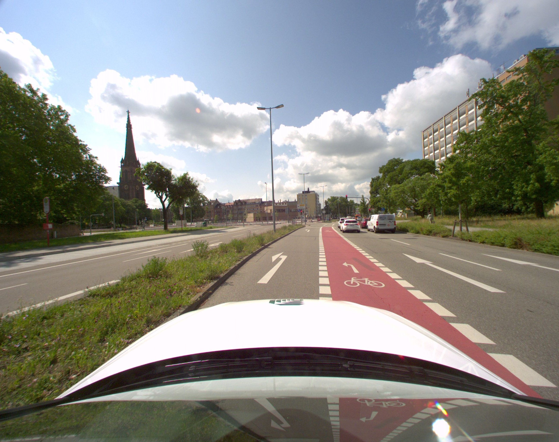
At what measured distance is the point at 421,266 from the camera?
6.52 m

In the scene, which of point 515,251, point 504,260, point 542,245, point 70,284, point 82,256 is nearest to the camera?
point 70,284

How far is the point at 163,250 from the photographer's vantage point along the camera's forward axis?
43.0 ft

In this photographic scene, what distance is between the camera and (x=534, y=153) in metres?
19.4

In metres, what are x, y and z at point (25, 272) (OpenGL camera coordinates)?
(-10.08, -2.05, -8.19)

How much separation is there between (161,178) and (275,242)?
26.7 meters

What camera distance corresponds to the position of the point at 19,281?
6496 mm

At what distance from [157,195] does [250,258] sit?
32.1 m

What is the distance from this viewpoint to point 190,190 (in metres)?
35.3

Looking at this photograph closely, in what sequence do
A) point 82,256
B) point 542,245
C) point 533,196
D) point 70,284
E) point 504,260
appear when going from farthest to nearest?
point 533,196 → point 82,256 → point 542,245 → point 504,260 → point 70,284

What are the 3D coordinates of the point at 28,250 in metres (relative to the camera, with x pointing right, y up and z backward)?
(-17.06, -2.01, -13.98)

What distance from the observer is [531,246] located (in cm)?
824

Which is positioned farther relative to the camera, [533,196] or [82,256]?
[533,196]

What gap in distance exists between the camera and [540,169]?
63.0 ft

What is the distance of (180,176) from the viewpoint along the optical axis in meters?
33.6

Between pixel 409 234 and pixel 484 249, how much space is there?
9293 mm

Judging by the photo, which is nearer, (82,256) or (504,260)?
(504,260)

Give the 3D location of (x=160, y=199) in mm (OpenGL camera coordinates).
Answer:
(-19230, 3136, -32715)

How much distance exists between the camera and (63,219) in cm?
5054

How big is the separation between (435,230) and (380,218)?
5051 mm

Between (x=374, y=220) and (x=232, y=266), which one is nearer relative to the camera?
(x=232, y=266)

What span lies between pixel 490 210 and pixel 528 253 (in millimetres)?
30956

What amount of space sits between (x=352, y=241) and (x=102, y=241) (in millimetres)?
21439
